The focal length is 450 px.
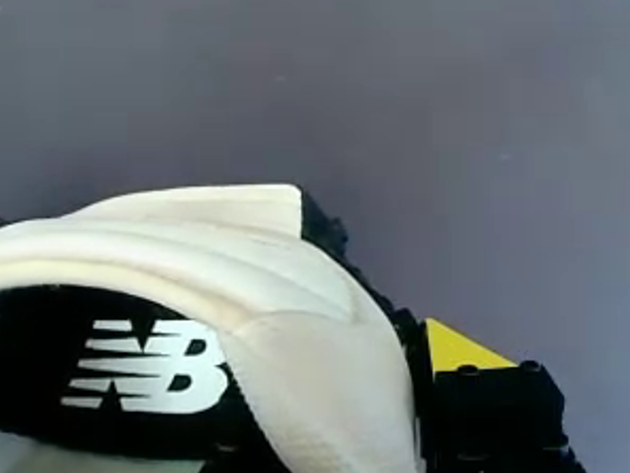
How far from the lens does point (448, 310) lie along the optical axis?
298 mm

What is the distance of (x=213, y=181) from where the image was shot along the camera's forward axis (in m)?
0.266

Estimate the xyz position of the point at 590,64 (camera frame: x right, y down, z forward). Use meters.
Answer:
(0.224, -0.136, 0.295)

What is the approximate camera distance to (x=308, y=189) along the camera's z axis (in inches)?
10.83

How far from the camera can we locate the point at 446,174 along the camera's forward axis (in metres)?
0.287

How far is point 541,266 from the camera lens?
0.306m

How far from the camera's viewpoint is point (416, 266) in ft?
0.953

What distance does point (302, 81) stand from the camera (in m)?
0.266

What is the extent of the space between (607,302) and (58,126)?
1.434 feet

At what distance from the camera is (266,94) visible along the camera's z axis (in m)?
0.264

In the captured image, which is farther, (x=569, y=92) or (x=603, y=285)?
(x=603, y=285)

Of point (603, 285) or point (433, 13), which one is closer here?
point (433, 13)

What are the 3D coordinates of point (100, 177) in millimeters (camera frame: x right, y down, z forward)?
(-135, -31, 256)

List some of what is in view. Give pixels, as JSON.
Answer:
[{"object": "sneaker", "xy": [240, 276]}]

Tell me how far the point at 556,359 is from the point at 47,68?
0.431m

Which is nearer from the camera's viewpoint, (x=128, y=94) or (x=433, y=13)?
(x=128, y=94)

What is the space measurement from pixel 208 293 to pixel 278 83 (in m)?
0.207

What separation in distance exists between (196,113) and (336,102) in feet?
0.289
